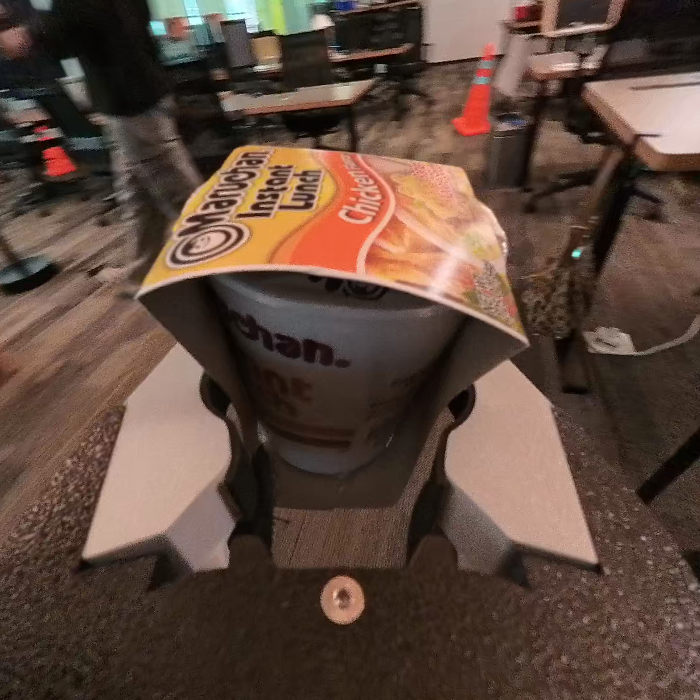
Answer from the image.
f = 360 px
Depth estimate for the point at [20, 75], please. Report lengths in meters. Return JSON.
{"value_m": 4.16}
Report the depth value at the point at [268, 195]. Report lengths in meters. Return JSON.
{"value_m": 0.09}
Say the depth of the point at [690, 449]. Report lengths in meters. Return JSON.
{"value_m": 0.65}
